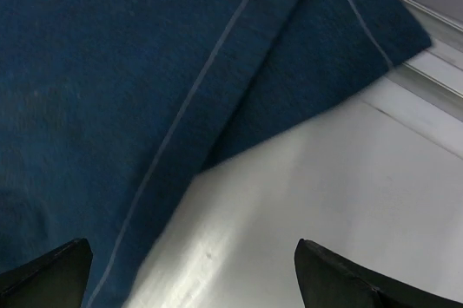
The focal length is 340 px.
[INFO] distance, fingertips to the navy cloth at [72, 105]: 0.108 metres
